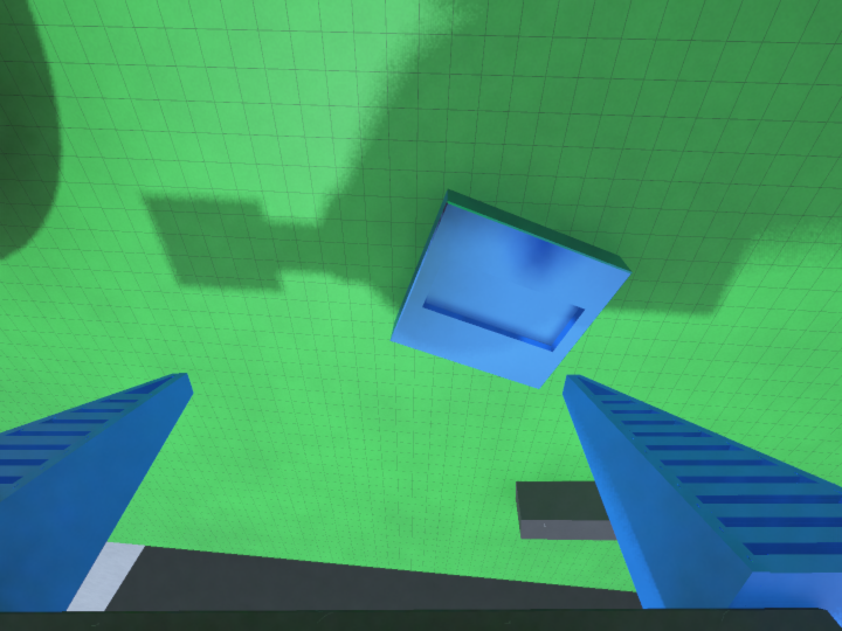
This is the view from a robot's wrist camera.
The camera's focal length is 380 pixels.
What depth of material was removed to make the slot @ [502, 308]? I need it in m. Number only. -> 0.003
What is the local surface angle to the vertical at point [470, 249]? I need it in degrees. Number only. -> 90
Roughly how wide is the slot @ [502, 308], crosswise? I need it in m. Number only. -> 0.021
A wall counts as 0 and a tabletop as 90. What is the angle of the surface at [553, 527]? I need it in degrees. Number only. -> 90
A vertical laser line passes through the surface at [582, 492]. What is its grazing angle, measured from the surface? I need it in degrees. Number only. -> 0
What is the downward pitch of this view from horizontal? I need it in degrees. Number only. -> 55
